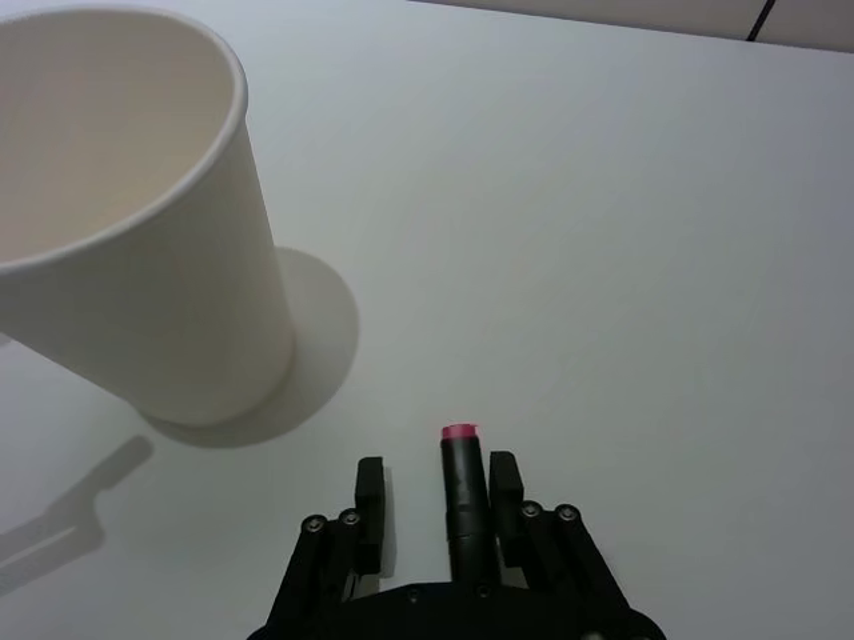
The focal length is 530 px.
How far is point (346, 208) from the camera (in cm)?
25.7
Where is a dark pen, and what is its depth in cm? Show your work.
Pixel: (465, 499)
Endpoints: (446, 508), (487, 503)
Apparent span = sqrt((487 - 446)^2 + (508 - 503)^2) = 41 px
Actual span: about 1.3 cm
Distance = focal length * actual span / apparent span = 530 * 1.3 / 41 = 16.8 cm
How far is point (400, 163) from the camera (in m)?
0.271
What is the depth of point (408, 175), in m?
0.267
